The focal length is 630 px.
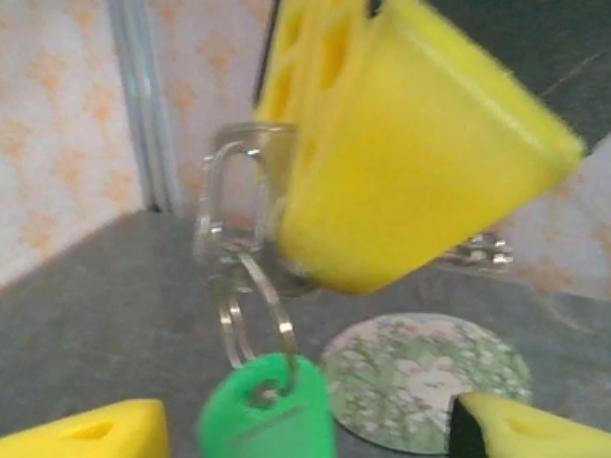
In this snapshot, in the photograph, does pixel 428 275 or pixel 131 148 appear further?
pixel 131 148

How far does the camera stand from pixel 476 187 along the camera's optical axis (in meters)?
0.082

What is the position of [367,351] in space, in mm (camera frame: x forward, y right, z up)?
(589, 57, -112)

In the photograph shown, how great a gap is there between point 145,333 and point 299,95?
1.897 ft

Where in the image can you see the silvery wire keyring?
[246,285]

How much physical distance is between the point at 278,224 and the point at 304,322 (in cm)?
55.9

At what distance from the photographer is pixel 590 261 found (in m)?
0.703

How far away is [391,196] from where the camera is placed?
0.083 metres

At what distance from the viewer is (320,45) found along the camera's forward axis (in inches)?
3.67

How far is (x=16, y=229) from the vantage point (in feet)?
2.486

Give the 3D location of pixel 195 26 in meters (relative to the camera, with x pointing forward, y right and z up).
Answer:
(0.809, -0.144, 0.264)

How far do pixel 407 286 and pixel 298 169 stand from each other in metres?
0.611

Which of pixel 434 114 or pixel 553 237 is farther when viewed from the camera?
pixel 553 237

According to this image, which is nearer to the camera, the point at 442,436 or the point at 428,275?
the point at 442,436

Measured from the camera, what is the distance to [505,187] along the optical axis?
0.268 feet

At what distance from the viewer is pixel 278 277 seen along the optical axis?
0.090 metres

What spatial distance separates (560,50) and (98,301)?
2.222 feet

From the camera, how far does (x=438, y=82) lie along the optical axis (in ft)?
0.250
